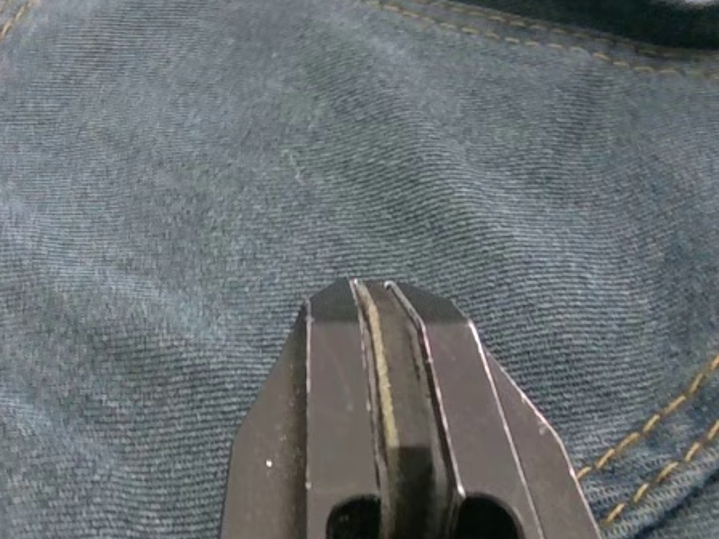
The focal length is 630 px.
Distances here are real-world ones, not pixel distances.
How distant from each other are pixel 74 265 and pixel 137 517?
0.05 m

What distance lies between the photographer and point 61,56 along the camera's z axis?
0.448 ft

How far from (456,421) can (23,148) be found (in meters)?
0.10

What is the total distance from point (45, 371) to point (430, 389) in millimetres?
65

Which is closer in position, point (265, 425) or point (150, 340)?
point (265, 425)

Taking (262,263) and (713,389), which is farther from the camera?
(262,263)

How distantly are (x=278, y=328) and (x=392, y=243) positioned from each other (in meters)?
0.03

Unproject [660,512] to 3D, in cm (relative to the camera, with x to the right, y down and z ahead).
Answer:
(3.8, 3.1, 8.1)

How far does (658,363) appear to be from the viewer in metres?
0.09

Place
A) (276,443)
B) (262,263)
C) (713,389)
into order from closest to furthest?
(276,443) → (713,389) → (262,263)

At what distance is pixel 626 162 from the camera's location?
116mm

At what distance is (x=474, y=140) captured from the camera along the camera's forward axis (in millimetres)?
122

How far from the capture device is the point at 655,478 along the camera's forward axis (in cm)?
8.3

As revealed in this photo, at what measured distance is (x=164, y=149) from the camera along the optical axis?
0.12 metres

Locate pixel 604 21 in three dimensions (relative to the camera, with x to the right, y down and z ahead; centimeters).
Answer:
(4.9, -5.0, 13.2)

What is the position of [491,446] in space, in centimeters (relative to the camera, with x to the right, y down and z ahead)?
(1.2, 1.7, 6.0)

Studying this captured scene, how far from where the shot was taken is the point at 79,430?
9.2 centimetres

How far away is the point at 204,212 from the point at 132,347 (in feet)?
0.09

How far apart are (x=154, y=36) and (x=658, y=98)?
0.343ft

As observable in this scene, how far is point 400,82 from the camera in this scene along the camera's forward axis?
13.1 cm

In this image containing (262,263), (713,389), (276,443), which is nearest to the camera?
(276,443)

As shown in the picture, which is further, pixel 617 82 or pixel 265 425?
pixel 617 82

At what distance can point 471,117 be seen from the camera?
12.5 centimetres
